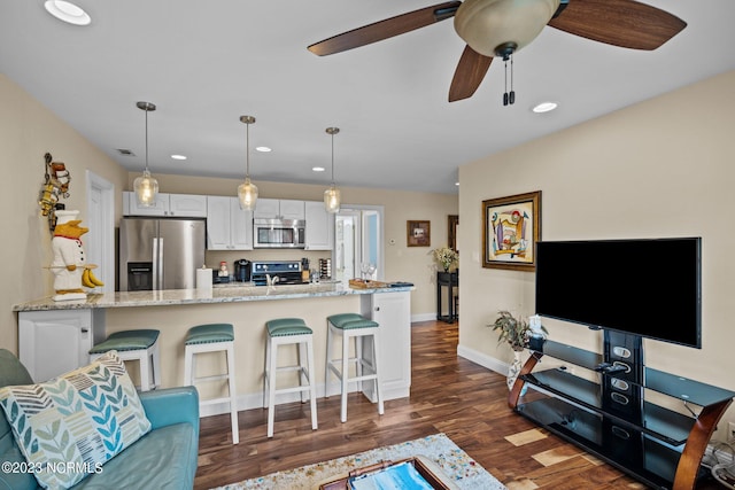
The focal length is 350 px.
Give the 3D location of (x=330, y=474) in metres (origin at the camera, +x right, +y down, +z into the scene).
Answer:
(-0.22, 1.37, 2.10)

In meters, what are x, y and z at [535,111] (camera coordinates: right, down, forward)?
(1.28, -1.01, 2.69)

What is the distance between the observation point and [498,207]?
12.4 ft

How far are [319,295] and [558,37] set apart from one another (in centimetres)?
224

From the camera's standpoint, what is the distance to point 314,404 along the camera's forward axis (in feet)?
8.68

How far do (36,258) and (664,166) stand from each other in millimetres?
4320

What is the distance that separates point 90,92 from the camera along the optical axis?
7.62 feet

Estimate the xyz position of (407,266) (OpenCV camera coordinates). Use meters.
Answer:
(0.72, 0.40, 6.43)

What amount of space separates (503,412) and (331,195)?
7.75ft

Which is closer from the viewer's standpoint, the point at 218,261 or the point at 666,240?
the point at 666,240

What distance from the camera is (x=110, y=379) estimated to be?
166 cm

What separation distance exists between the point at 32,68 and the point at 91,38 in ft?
2.03

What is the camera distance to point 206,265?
5059 mm

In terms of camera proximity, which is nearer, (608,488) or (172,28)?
(172,28)

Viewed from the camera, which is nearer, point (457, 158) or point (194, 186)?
point (457, 158)

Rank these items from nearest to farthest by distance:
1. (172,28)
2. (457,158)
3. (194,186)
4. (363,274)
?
1. (172,28)
2. (363,274)
3. (457,158)
4. (194,186)

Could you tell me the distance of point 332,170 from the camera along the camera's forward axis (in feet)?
15.3

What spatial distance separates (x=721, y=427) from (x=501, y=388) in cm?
153

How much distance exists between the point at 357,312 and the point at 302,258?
2.47 metres

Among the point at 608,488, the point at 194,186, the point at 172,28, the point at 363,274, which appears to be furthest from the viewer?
the point at 194,186

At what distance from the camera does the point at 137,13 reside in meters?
1.54

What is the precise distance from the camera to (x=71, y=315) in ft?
7.47

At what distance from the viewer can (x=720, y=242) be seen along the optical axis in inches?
84.9
